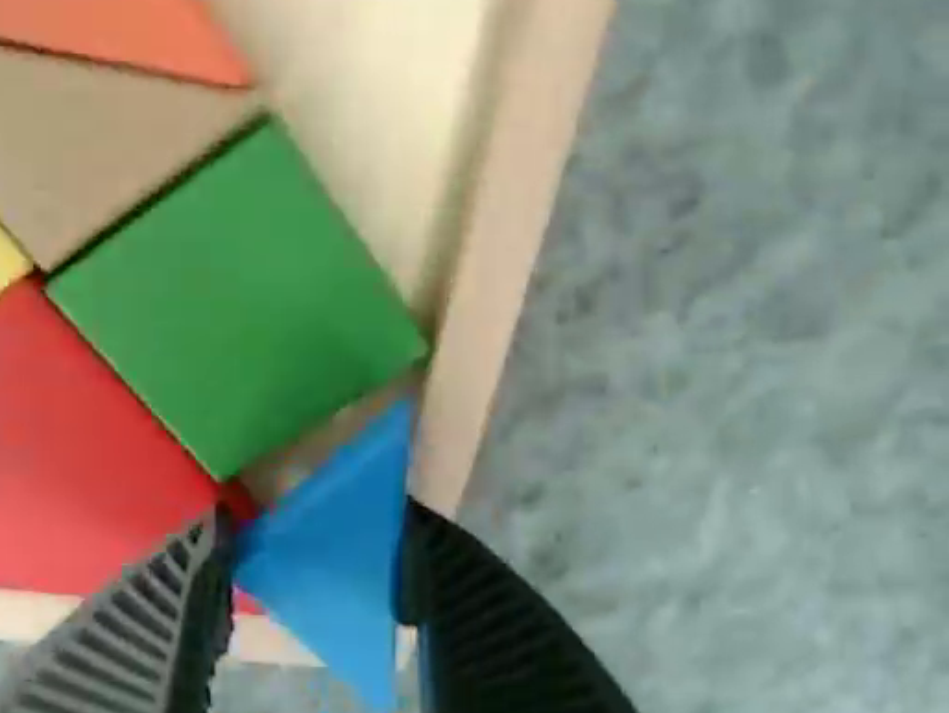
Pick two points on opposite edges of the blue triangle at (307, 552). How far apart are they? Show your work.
True size ≈ 2.2 cm
Edge pixels: (239, 549), (397, 558)
Size in the image = sqrt((397 - 239)^2 + (558 - 549)^2) = 158 px
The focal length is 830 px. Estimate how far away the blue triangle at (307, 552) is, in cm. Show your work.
Distance = focal length * true size / size in the image = 830 * 2.2 / 158 = 11.6 cm
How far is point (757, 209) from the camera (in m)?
0.115
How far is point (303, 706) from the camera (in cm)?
15.2
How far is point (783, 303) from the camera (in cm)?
12.2
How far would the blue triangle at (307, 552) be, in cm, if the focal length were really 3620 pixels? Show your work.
Distance = focal length * true size / size in the image = 3620 * 2.2 / 158 = 50.4 cm
